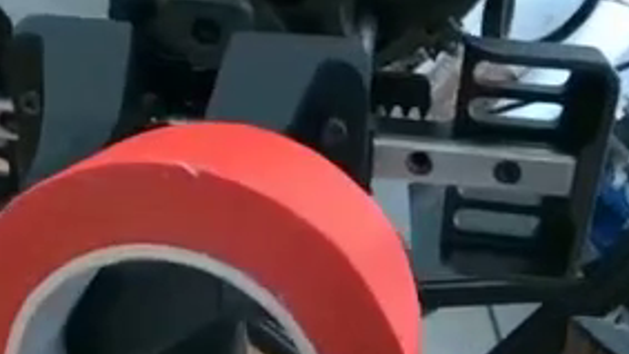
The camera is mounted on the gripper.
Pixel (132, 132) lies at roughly 6 in from the camera.
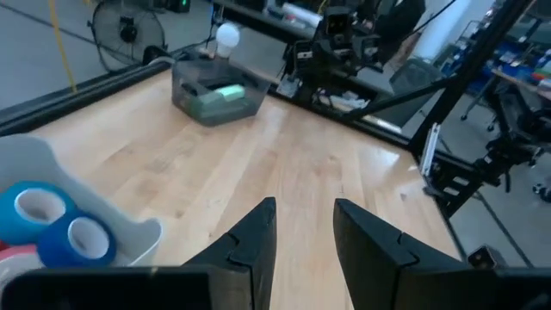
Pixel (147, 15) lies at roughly 88 in from the camera.
